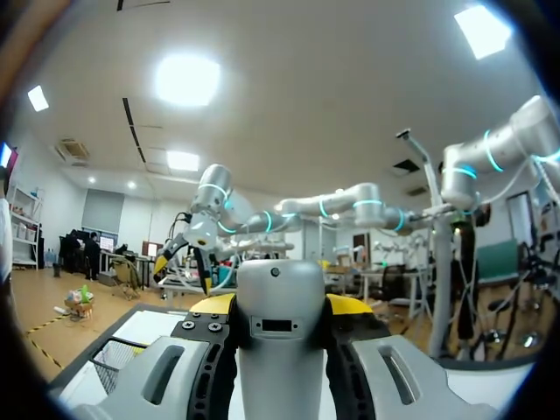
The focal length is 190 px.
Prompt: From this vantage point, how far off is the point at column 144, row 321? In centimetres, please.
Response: 37.3 cm

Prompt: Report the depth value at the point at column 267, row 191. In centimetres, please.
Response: 433.3 cm

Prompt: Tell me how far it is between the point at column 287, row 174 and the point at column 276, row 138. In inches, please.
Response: 43.7 in

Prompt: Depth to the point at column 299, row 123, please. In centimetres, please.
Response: 215.5 cm

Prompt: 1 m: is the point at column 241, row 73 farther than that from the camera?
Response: yes

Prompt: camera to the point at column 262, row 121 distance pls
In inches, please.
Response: 83.7 in

